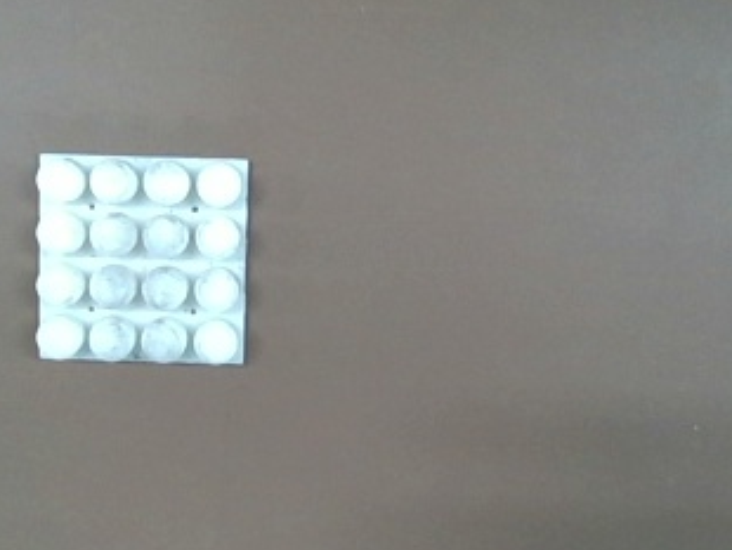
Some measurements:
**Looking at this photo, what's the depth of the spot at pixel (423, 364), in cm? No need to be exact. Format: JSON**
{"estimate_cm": 58}

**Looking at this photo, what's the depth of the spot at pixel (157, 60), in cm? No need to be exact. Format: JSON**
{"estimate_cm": 55}

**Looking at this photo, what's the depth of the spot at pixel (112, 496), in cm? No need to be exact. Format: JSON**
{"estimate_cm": 57}

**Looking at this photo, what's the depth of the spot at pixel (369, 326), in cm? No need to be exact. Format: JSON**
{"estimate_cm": 57}

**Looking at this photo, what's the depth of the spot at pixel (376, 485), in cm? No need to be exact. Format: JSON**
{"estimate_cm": 58}

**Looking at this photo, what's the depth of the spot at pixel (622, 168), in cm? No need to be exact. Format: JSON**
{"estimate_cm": 58}

